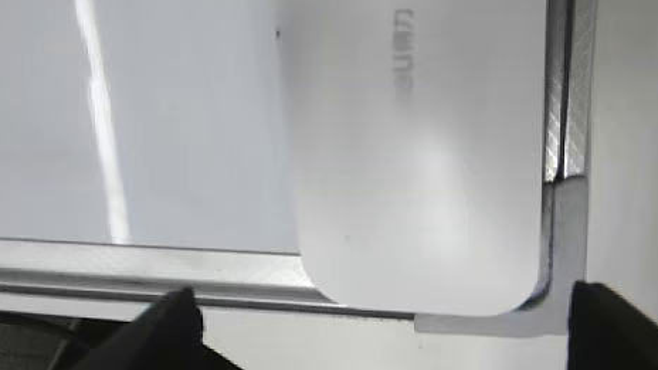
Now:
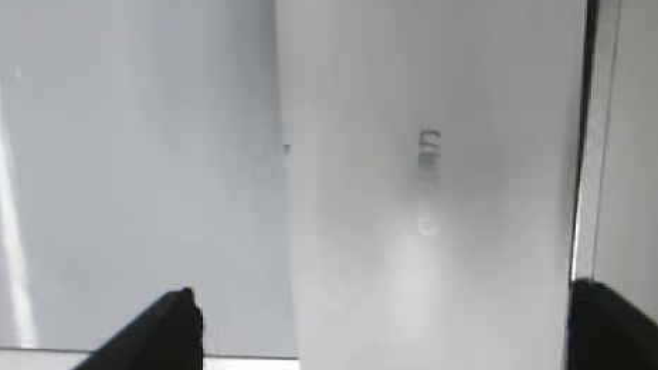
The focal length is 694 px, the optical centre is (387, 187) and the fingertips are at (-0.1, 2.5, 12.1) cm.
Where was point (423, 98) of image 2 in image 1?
out of view
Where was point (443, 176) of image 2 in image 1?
[417, 55]
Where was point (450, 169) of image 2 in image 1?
[424, 49]
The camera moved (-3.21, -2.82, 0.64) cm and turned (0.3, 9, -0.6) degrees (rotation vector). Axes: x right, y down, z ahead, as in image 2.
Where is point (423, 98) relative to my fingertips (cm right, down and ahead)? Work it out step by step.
Same point in image 1: out of view, so can't triangulate
Depth by eye ≈ 16.4 cm
Right of the camera = (x - centre x) · depth / focal length = (423 - 387) · 16.4 / 694 = 0.9 cm
Down from the camera = (y - centre y) · depth / focal length = (98 - 187) · 16.4 / 694 = -2.1 cm
From the fingertips = (right, down, depth) - fingertips = (0.9, -2.1, 16.4) - (-0.1, 2.5, 12.1) = (1.0, -4.6, 4.3) cm
Between the fingers? no
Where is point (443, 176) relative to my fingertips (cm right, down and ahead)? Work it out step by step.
Same point in image 1: (417, 55)
Lens distortion: small
With the camera's turn undone = (417, 55) rotated by (-0.3, -9, 0.6) degrees = (309, 58)
Shift in x = 309 - 443 = -134 px
Pixels from centre = 309 - 387 = -78 px
Depth = (focal length · move right - pixels from centre · move ahead) / shift = (694 · (-3.21) - (-78) · 0.64) / (-134) = (-2227.74 - (-49.92)) / (-134) = -2177.82 / (-134) = 16.3 cm
Right of the camera = (x - centre x) · depth / focal length = (443 - 387) · 16.3 / 694 = 1.3 cm
Down from the camera = (y - centre y) · depth / focal length = (176 - 187) · 16.3 / 694 = -0.3 cm
From the fingertips = (right, down, depth) - fingertips = (1.3, -0.3, 16.3) - (-0.1, 2.5, 12.1) = (1.4, -2.8, 4.2) cm
Between the fingers? no
